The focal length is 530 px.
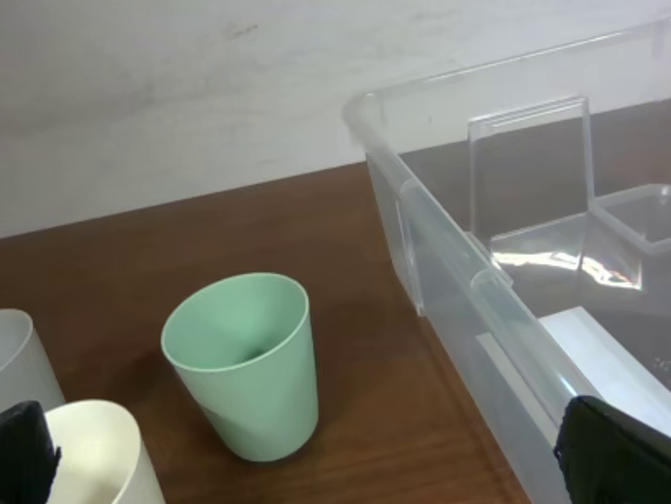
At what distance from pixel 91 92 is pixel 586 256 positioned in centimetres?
51.3

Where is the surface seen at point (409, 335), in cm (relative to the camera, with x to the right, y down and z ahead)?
(5.0, 5.7, 36.6)

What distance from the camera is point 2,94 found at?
1.832 feet

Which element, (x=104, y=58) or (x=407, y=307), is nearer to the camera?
(x=407, y=307)

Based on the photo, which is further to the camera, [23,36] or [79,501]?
[23,36]

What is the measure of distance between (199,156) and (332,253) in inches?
9.35

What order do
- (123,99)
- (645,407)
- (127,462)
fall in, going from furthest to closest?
(123,99)
(645,407)
(127,462)

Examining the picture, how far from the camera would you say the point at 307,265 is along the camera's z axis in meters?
0.463

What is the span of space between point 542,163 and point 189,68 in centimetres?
37.1

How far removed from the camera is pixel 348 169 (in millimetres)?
616

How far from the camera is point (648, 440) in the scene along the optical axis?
77 millimetres

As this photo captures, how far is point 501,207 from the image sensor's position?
42.6cm

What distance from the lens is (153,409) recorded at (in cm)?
34.9

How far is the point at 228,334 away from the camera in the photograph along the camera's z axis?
315mm

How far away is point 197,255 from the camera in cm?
51.2

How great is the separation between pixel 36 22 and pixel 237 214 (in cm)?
28.4

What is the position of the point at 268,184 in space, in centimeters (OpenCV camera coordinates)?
(-7.9, -7.9, 62.2)

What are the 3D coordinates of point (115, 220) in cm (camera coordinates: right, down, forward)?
(-26.0, -3.7, 61.7)

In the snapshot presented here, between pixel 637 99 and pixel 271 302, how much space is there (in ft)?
1.064

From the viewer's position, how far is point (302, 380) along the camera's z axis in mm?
276

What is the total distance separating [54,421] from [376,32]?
1.571 feet

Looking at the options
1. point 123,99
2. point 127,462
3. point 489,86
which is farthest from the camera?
point 123,99
